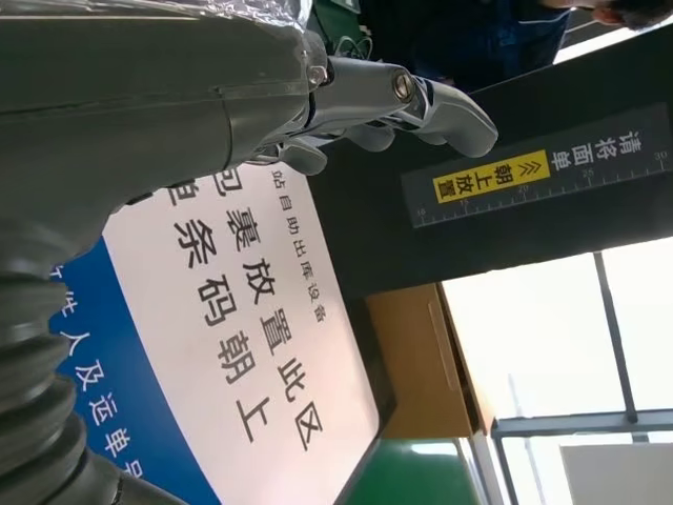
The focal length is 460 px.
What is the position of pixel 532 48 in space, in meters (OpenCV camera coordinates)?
(0.446, -0.463, 0.987)

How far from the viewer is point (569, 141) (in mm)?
318

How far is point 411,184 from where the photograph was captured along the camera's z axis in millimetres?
380

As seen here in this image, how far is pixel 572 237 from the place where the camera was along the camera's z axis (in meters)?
0.335

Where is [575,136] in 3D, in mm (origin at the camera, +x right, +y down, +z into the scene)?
(175, -85, 316)

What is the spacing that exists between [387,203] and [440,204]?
4.7 centimetres

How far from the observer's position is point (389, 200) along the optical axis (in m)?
0.393

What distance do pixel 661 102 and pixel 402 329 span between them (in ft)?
0.982

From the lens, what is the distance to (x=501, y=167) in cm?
34.5

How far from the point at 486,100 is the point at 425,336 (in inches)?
9.36

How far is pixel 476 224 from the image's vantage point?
36.5 centimetres

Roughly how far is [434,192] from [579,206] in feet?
0.370

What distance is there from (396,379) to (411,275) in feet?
0.467

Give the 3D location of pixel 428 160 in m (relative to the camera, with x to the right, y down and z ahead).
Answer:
(0.076, -0.076, 0.368)

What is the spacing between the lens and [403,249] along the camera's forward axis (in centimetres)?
39.9

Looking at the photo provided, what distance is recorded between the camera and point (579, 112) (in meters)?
0.311

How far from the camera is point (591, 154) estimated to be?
12.38 inches
